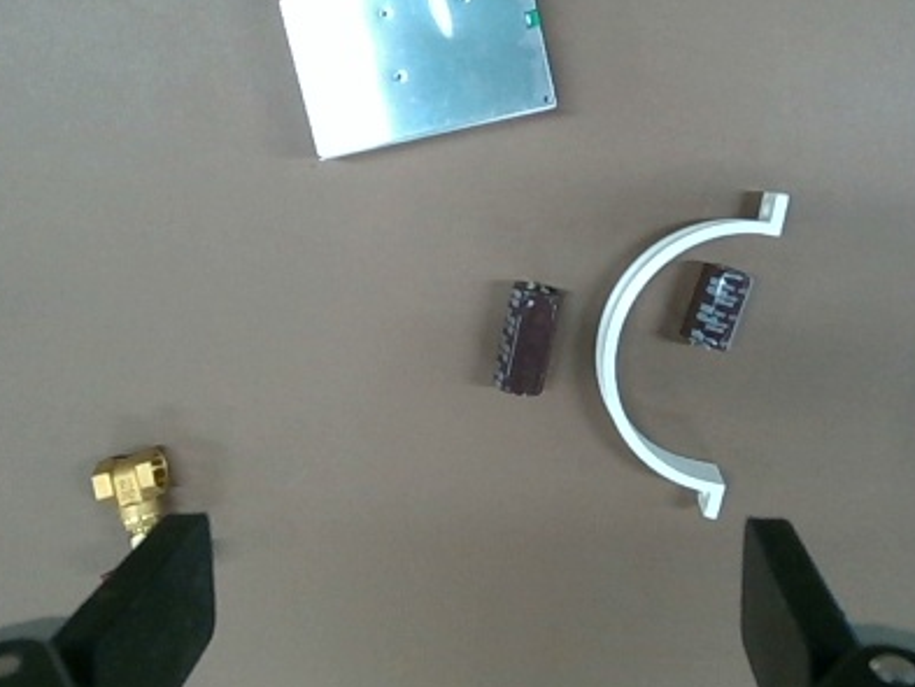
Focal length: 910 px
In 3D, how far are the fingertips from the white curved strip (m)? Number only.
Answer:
0.402
